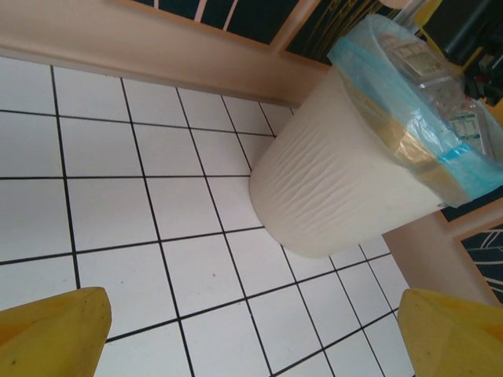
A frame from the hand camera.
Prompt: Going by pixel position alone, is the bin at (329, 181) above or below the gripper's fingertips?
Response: above

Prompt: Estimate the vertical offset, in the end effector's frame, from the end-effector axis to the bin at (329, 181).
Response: down: 96 mm

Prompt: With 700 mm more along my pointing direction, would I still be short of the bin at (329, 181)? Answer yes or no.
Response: no

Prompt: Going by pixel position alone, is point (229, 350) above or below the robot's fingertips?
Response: below

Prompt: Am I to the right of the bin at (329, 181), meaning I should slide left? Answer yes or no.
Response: no

